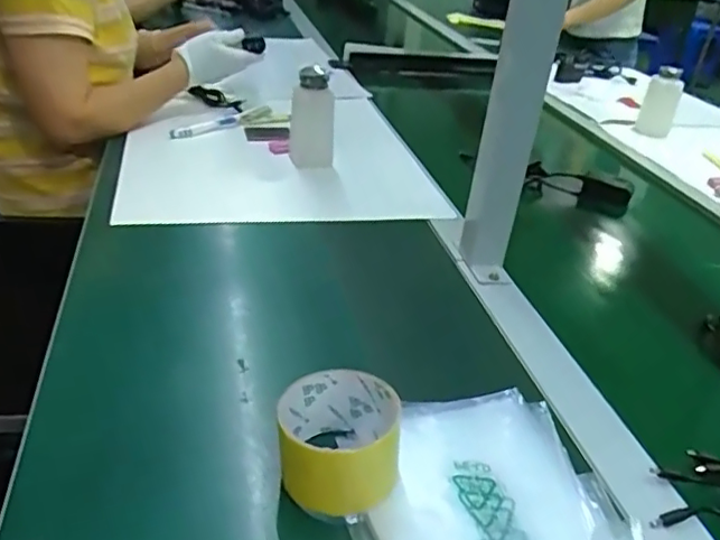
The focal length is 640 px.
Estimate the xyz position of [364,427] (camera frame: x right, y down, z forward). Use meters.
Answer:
(0.003, 0.116, 0.469)

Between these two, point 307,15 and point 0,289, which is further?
point 307,15

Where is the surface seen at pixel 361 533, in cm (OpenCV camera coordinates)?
(0.1, 16.7, 40.3)

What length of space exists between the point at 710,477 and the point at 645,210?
0.88 metres

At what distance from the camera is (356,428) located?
472mm

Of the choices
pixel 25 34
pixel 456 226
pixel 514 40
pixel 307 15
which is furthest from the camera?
pixel 307 15

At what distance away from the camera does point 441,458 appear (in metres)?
0.46

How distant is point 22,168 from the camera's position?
3.271 feet

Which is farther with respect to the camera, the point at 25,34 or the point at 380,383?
the point at 25,34

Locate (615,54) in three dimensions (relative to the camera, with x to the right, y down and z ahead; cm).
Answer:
(77.7, -65.5, 191.5)

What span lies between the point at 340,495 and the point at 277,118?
77.0 centimetres

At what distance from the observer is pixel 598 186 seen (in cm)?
94.5

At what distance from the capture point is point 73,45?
88.9 cm

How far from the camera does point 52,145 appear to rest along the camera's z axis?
94.0cm

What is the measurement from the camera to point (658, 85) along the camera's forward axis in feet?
3.88

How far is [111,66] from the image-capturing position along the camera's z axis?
3.278ft

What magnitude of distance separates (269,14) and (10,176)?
42.87 inches

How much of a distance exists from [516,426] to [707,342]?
1.022ft

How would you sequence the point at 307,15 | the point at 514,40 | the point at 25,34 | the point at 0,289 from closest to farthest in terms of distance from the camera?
the point at 514,40, the point at 25,34, the point at 0,289, the point at 307,15

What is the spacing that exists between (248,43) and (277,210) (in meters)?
0.27

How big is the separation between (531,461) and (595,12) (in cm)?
167.3

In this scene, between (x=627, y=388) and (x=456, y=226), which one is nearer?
(x=456, y=226)

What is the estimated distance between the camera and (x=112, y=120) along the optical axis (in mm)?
1054
